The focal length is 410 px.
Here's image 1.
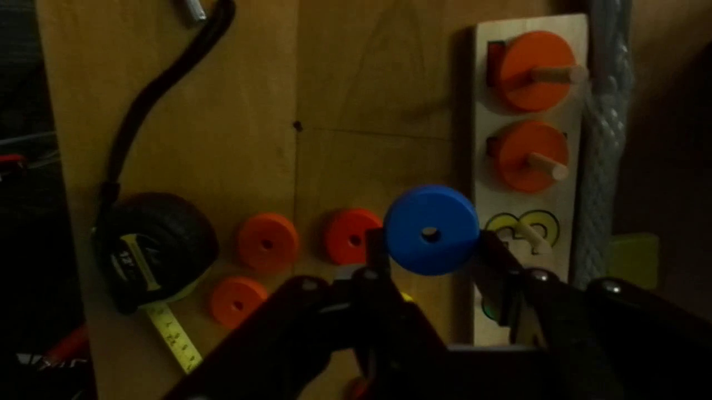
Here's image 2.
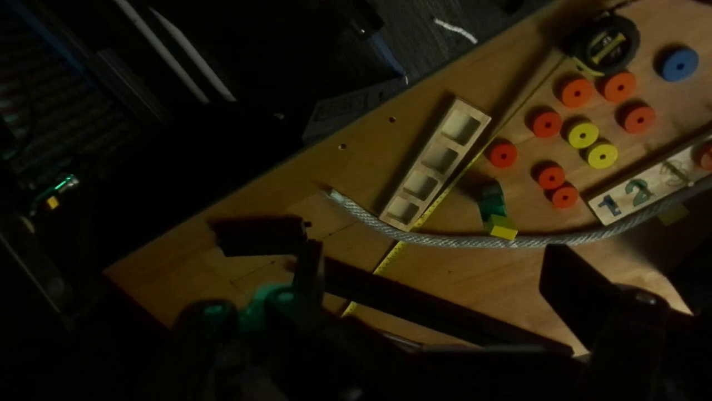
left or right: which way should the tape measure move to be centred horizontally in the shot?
left

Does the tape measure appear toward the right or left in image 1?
left

